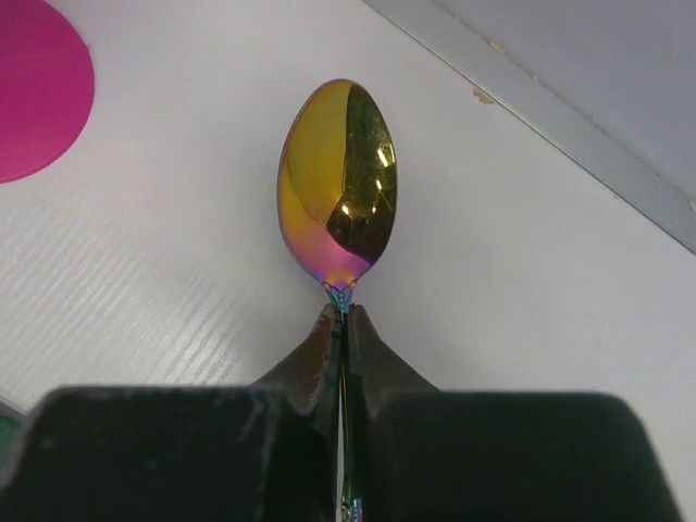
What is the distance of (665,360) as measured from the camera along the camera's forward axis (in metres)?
0.183

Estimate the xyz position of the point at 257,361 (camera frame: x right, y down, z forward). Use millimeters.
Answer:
(-34, 36, 157)

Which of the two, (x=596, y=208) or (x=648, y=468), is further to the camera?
(x=596, y=208)

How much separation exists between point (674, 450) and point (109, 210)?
0.819 ft

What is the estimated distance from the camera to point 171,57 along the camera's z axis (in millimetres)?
160

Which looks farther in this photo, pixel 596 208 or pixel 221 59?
pixel 596 208

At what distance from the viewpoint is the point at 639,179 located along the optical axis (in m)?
0.196

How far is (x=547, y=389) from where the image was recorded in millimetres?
174

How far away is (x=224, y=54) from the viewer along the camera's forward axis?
0.535 ft

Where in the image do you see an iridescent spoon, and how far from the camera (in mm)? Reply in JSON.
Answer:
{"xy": [337, 179], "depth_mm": 132}

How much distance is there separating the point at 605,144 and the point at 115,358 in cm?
22.5

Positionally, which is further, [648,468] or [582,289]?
[582,289]

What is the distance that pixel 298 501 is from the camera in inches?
1.86

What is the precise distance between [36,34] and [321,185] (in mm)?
120

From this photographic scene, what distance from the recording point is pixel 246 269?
0.520ft

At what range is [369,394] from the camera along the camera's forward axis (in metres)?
0.072

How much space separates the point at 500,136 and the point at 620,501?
0.172m

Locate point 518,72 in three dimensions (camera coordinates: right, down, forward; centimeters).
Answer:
(7.7, -8.8, 19.2)
